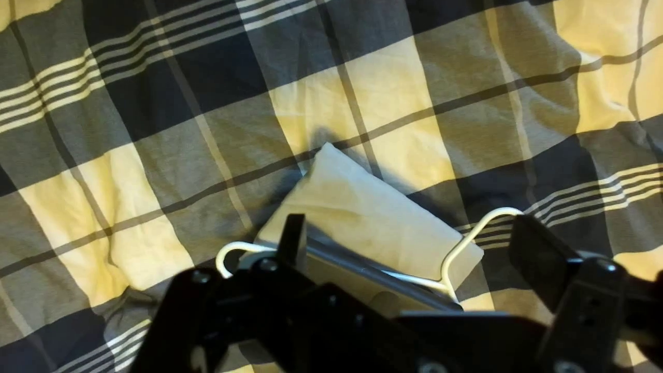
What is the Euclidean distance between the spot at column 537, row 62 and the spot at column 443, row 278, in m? Roughly 0.236 m.
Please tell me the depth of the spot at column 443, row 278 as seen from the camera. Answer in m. I'd say 0.396 m.
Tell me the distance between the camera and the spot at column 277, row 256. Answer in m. It's 0.122 m away.
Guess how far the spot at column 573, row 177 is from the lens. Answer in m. I'd estimate 0.421 m.
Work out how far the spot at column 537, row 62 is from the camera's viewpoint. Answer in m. Close to 0.375 m.
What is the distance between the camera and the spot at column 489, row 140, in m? The camera is 0.398 m from the spot at column 489, row 140.
